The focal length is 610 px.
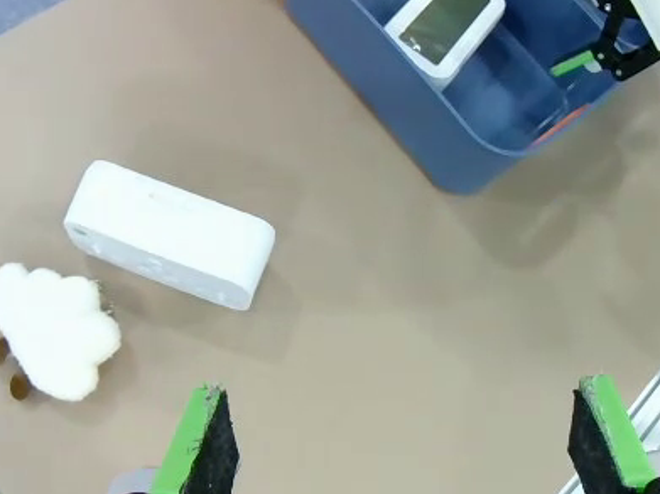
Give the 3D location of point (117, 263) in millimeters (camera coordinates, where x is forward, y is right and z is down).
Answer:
(426, -155, 12)

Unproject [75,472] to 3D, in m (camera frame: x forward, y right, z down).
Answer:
(0.381, -0.180, 0.155)

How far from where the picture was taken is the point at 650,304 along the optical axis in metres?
0.518

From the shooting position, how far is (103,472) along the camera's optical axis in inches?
15.18

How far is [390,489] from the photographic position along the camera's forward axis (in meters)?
0.421

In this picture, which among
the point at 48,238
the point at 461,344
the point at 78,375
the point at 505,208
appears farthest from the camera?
the point at 505,208

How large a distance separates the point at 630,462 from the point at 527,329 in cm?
40.4

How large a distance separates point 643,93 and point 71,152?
0.584 meters

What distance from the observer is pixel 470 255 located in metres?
0.495

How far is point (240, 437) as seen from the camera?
412 millimetres

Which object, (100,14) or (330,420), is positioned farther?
(100,14)

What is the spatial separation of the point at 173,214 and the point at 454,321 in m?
0.232

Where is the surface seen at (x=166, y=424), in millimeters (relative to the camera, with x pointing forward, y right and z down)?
(406, -116, 123)

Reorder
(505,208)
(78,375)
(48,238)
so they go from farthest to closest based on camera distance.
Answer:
(505,208) → (48,238) → (78,375)

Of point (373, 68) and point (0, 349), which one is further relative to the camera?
point (373, 68)

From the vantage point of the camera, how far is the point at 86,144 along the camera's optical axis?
0.458 metres

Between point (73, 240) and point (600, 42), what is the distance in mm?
413

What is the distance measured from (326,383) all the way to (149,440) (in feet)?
0.440

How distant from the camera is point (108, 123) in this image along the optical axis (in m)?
0.467

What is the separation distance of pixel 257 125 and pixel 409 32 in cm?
14.7

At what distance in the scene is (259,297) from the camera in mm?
448

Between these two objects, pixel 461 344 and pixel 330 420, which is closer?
pixel 330 420

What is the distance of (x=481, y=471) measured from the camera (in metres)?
0.437
